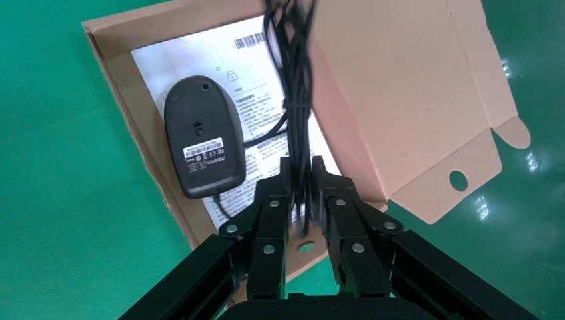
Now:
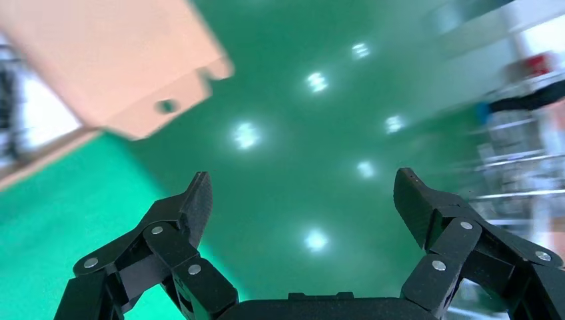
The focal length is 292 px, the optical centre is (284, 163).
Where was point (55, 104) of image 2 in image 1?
[330, 155]
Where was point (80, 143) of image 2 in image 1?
hidden
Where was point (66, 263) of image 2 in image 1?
out of view
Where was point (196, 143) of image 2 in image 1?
hidden
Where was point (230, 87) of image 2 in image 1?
hidden
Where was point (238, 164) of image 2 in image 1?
[480, 250]
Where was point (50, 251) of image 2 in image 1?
out of view
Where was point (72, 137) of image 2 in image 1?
hidden
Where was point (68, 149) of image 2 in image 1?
hidden
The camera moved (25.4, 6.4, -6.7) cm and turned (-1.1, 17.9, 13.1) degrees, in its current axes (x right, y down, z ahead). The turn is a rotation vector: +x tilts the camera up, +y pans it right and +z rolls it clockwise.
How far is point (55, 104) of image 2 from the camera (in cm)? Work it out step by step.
Match in image 1: (330, 155)
Lens distortion: small
Without the rotation = (330, 155) rotated by (1.1, -17.9, -13.1) degrees = (235, 150)
Parallax in x = 235 - 55 = 180 px
Pixels from centre = 235 - 284 = -49 px
Depth = (focal length * move right - pixels from centre * move ahead) / parallax = (292 * 25.4 - (-49) * (-6.7)) / 180 = (7416.8 - 328.3) / 180 = 7088.5 / 180 = 39.4 cm
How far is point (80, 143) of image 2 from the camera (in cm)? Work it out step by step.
Match in image 1: hidden, so can't triangulate
Estimated depth ≈ 40.0 cm
